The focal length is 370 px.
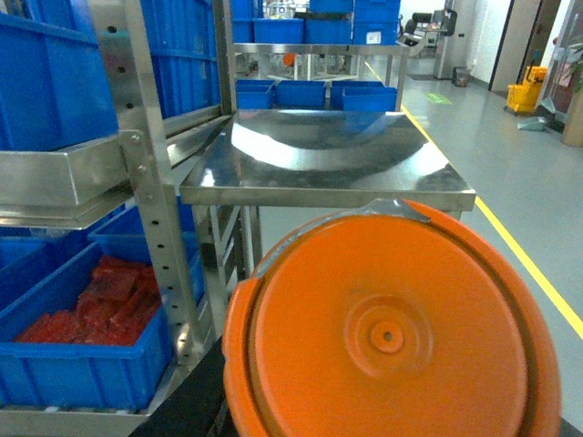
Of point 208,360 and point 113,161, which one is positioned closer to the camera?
point 208,360

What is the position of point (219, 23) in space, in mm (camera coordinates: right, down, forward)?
(-222, -576, 1031)

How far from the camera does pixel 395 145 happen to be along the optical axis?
906mm

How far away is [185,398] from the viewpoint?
0.230 feet

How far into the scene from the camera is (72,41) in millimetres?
567

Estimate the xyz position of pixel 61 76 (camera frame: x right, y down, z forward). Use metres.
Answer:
(-0.357, -0.227, 0.548)

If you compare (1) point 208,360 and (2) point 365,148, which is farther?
(2) point 365,148

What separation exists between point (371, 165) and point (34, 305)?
843 millimetres

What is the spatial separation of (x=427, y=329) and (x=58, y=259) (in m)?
1.341

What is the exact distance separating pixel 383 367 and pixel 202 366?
37mm

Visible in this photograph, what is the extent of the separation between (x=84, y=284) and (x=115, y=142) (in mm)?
671

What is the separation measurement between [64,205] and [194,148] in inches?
15.47

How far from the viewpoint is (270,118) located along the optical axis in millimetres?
1123

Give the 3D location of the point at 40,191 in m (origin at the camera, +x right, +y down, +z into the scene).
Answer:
(-0.321, -0.043, 0.454)

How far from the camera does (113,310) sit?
0.927 m

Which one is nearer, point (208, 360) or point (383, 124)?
point (208, 360)

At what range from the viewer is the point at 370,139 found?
0.943 m

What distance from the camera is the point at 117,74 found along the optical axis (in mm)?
504

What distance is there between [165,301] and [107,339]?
0.789 feet

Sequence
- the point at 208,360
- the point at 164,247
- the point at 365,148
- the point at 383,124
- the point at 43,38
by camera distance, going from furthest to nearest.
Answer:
the point at 383,124 → the point at 365,148 → the point at 164,247 → the point at 43,38 → the point at 208,360

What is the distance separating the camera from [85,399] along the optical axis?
2.441 feet

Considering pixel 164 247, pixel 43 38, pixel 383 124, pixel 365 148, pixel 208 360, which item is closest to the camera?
pixel 208 360

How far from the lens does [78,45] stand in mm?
582
